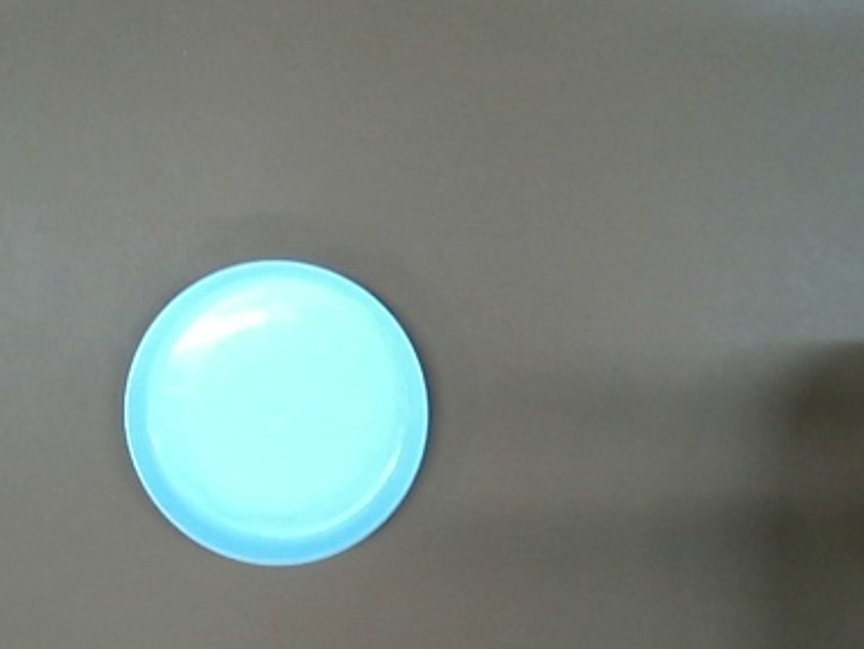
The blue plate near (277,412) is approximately 7 in in width.
